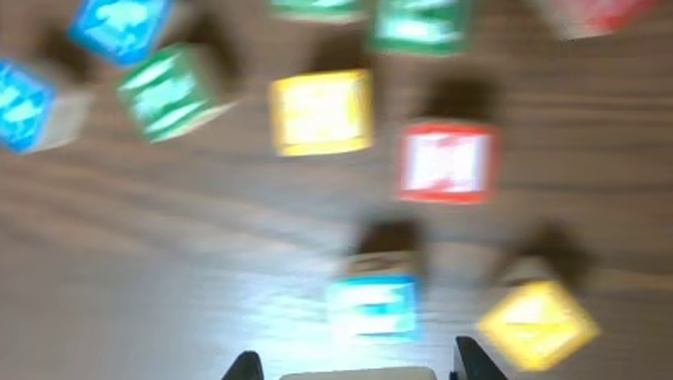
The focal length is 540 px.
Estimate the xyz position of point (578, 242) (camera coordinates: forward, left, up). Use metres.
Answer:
(0.235, -0.107, -0.023)

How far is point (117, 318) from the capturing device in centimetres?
28.2

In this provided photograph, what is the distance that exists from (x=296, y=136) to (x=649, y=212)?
15.4cm

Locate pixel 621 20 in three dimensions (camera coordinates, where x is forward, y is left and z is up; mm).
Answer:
(186, -100, 59)

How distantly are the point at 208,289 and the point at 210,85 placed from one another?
104 mm

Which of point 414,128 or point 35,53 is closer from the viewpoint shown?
point 414,128

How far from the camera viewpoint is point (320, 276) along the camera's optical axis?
0.258 m

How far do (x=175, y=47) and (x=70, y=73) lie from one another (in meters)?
0.074

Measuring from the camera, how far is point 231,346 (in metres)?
0.275

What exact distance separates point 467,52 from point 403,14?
4.2cm

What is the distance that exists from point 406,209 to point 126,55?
0.135 m

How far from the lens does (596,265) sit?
0.236 m

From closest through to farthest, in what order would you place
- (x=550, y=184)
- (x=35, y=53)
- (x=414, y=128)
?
(x=414, y=128) < (x=550, y=184) < (x=35, y=53)

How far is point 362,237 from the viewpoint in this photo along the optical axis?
0.251 m

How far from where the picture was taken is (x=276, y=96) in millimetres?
242

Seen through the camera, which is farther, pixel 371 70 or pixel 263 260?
pixel 263 260

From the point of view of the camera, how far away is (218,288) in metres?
0.269

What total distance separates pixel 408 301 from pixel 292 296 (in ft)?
0.218

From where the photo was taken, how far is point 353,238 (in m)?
0.251

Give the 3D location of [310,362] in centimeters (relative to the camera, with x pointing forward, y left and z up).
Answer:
(27.0, 1.3, -8.7)

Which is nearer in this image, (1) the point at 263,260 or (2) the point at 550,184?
(2) the point at 550,184

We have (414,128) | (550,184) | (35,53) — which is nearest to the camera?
(414,128)

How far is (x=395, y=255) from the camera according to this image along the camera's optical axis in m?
0.245
